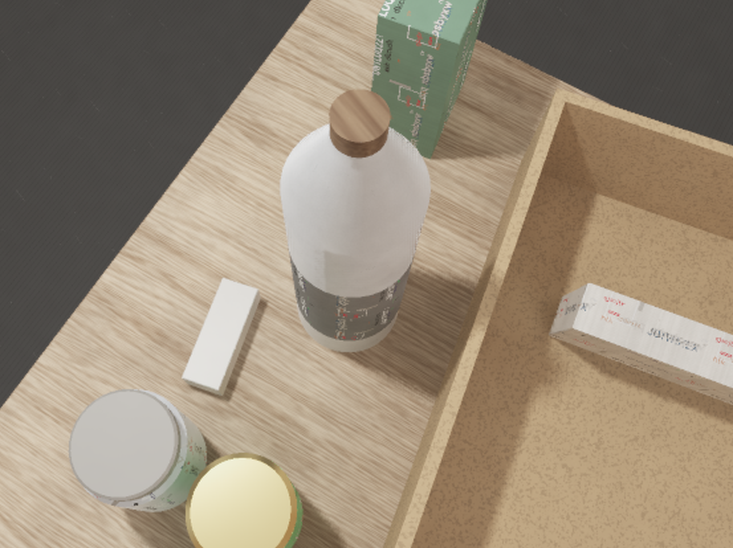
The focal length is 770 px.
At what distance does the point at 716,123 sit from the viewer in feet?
4.857

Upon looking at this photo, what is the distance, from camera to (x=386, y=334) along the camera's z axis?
0.651m

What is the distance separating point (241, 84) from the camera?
1470mm

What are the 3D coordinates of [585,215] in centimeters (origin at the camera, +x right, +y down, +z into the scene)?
(19.6, -5.3, 70.0)

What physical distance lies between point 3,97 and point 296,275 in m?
1.170

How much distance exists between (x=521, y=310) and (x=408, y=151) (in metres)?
0.282

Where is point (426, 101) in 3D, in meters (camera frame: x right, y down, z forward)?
(0.049, -0.142, 0.631)

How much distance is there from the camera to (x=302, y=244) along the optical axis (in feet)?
1.468

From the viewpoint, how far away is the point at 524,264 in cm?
68.2

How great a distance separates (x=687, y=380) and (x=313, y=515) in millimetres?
310

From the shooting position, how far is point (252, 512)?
50.1cm

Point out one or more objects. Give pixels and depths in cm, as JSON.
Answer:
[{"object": "jar", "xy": [137, 450], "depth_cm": 50.7}, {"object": "bottle", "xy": [353, 221], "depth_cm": 41.5}, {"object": "block", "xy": [222, 336], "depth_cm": 62.5}, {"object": "box", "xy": [431, 32], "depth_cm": 55.1}]

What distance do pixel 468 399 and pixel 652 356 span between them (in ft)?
0.489

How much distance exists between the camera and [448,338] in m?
0.660

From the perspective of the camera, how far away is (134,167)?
140.2 cm
